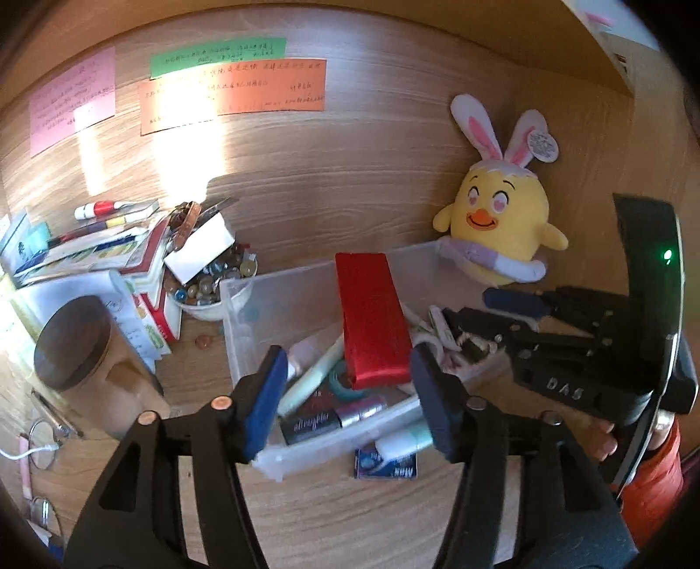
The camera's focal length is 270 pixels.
Which is closer: point x=309, y=448, point x=490, y=428? Answer: point x=490, y=428
What's farther from the viewpoint: point x=249, y=201 or point x=196, y=280? Answer: point x=249, y=201
What depth would a depth sensor at the camera report for point x=349, y=73? Report lengths in cm. No need to be exact. Answer: 24 cm
what's the real distance point x=237, y=503 to point x=196, y=280
Report lengths in cm. No need to be exact. Answer: 25 cm
Is point x=534, y=242 more than 64 cm from where the picture was taken? Return a boolean. Answer: false
What distance separates point x=237, y=503 from the camera? Report lengths in cm. No need to be exact. Answer: 4 cm
Find the distance between point x=490, y=428 and point x=349, y=73. Report lengths in cm. No need to be exact. Answer: 33 cm
